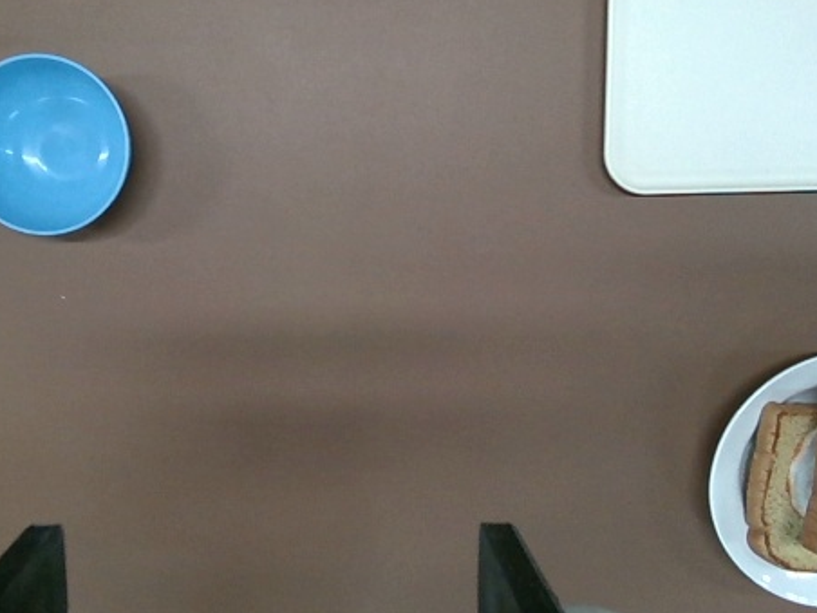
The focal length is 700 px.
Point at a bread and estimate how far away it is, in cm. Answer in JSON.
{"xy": [788, 427], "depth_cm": 55.3}
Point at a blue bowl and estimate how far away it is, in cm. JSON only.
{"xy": [42, 143], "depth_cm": 56.0}
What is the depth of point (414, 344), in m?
0.59
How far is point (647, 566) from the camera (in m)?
0.61
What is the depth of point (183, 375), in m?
0.60
